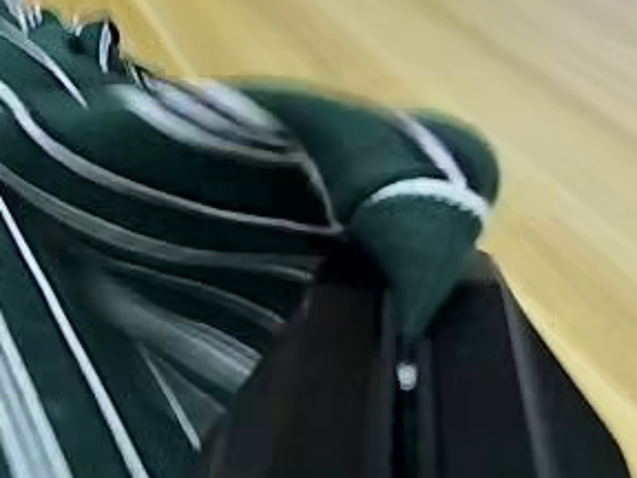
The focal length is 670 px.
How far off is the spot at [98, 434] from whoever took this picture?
166 mm
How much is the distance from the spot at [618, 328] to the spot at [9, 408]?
200 mm
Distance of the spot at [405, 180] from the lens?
75 mm
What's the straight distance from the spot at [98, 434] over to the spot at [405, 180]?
120 mm
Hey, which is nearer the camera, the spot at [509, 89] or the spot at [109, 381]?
The spot at [109, 381]
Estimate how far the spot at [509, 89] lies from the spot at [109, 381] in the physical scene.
331 mm
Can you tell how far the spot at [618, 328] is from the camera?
247 mm
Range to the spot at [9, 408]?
169 mm
